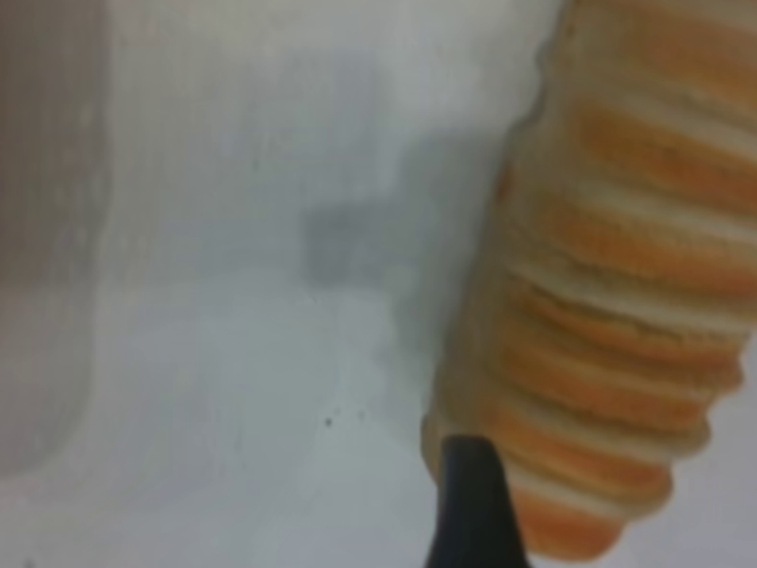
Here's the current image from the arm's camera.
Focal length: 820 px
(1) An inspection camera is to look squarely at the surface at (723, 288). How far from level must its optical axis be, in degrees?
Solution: 71°
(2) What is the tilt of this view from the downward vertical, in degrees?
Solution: 20°
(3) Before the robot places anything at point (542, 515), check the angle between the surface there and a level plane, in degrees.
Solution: 18°
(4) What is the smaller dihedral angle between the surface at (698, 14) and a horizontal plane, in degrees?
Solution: 13°
